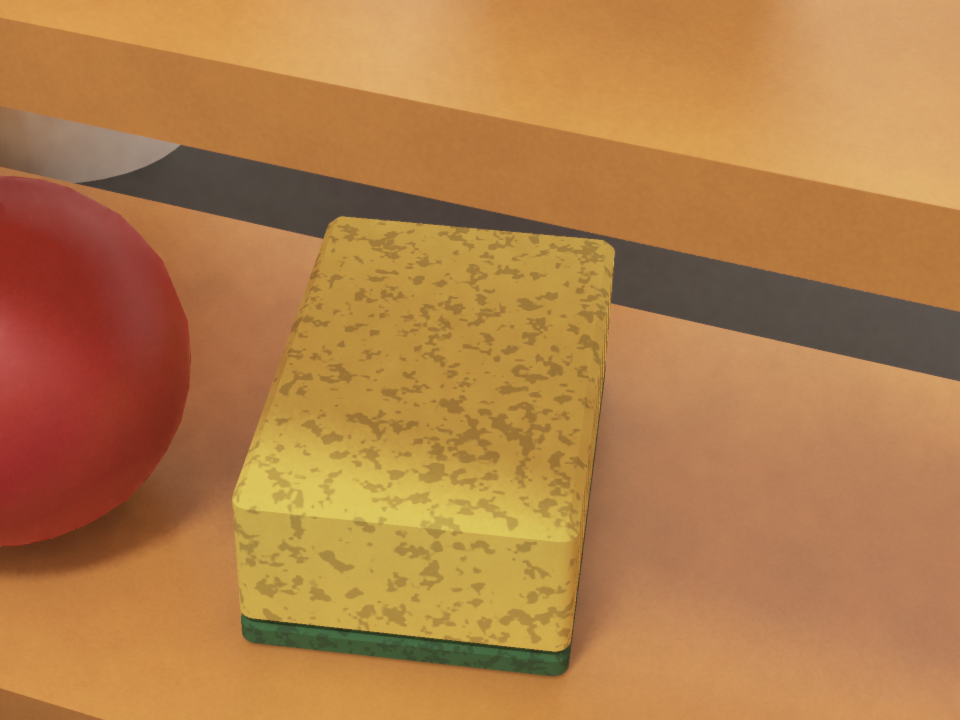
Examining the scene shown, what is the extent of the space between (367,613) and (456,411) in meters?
0.04

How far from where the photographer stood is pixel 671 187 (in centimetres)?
25.2

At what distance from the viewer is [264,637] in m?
0.38

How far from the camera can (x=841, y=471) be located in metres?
0.43

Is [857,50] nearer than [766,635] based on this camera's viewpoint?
Yes

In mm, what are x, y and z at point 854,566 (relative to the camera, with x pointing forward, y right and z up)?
(404, 80, -44)

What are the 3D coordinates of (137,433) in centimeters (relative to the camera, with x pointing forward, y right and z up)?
(37.7, -6.8, -1.5)

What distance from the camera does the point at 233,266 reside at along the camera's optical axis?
48.8 centimetres

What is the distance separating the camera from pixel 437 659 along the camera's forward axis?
376 mm

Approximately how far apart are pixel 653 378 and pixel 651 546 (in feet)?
0.20

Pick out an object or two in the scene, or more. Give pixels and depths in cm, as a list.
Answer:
- sponge [429,449]: 37.1 cm

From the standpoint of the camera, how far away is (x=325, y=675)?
1.230 ft

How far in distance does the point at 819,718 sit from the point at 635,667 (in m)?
0.04

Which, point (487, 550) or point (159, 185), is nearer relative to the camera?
point (487, 550)

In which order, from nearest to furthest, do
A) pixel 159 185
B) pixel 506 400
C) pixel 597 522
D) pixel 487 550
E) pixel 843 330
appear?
1. pixel 487 550
2. pixel 506 400
3. pixel 597 522
4. pixel 843 330
5. pixel 159 185

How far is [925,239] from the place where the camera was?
9.58 inches

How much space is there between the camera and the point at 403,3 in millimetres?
281

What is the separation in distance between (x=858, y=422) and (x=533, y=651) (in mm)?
113
